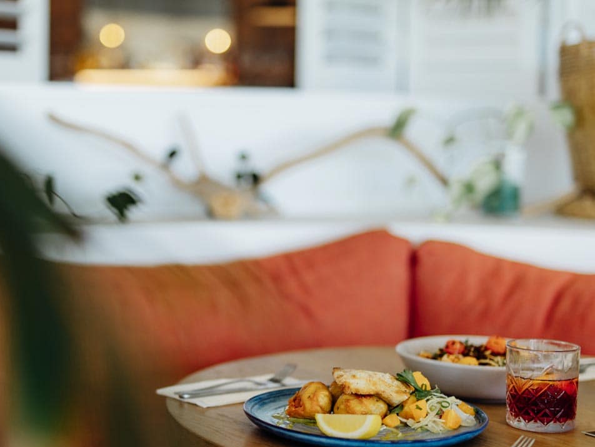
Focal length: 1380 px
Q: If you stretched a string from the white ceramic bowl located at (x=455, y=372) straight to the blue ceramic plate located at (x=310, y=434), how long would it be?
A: They're about 0.282 m apart.
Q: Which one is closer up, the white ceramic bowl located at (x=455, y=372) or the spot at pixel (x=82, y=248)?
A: The spot at pixel (x=82, y=248).
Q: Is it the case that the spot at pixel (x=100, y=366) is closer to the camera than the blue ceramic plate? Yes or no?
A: Yes
